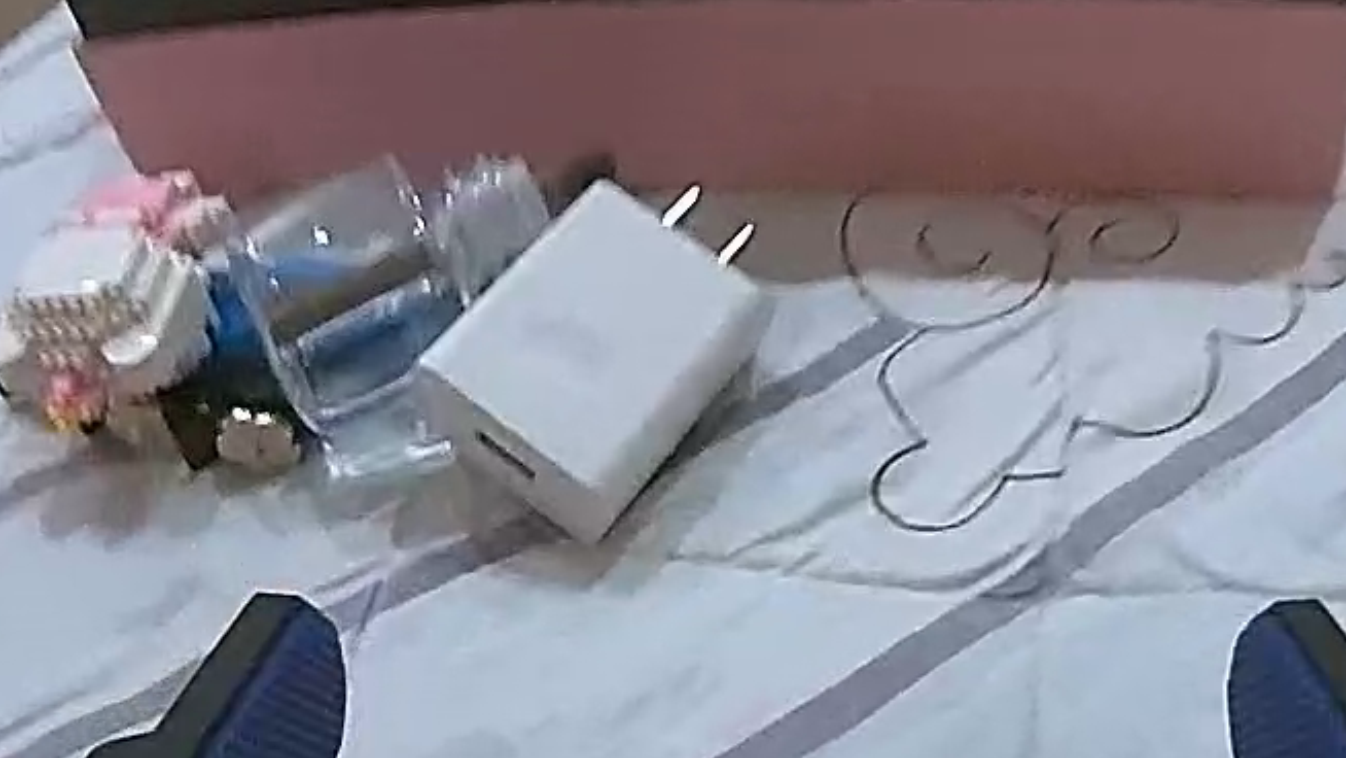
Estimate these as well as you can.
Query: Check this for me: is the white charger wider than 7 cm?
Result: No.
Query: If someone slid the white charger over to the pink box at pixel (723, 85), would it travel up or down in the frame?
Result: up
